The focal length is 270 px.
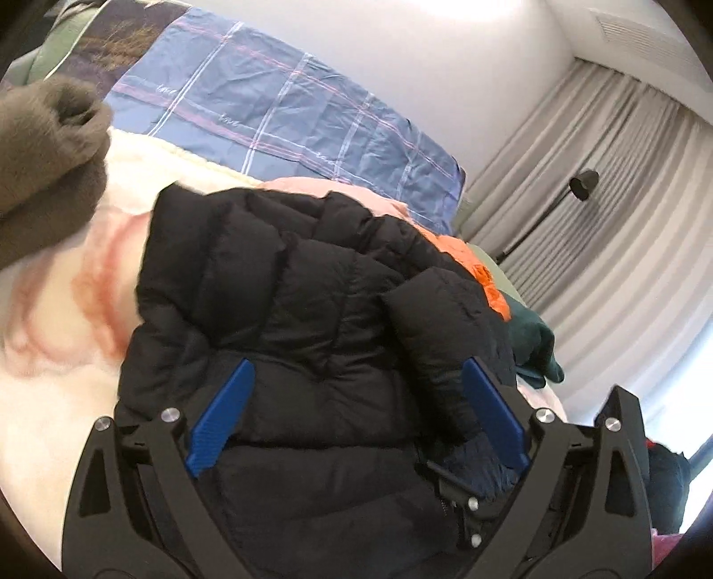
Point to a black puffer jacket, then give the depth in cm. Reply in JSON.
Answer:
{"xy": [290, 290], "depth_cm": 19.7}

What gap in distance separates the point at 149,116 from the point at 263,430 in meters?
0.841

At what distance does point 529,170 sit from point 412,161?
825 mm

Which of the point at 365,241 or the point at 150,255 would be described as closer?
the point at 150,255

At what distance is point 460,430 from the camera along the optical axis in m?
0.184

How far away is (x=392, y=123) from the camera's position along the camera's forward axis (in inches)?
40.26

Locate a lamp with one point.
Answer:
(584, 183)

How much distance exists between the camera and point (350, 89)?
889 millimetres

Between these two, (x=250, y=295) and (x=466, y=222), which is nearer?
(x=250, y=295)

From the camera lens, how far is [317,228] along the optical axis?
244 mm

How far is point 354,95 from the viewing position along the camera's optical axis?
90.3 centimetres

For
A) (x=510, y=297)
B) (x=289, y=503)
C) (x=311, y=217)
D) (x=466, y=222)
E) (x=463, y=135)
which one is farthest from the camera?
(x=466, y=222)

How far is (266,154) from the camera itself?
772mm

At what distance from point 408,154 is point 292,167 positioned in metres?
0.548

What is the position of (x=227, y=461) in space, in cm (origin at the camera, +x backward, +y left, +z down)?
(-12.9, 7.9, 10.9)

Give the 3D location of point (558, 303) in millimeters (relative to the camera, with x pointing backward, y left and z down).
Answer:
(-1070, -972, 94)

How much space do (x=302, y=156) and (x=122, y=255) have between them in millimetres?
773

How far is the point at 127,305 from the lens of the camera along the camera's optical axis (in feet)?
0.533

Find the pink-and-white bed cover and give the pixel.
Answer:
[58, 312]

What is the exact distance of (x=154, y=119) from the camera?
50.5 cm

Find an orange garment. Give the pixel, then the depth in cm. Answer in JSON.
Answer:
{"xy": [486, 276], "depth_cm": 53.1}

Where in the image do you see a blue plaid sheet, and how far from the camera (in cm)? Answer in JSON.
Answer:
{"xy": [290, 116], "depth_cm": 80.2}
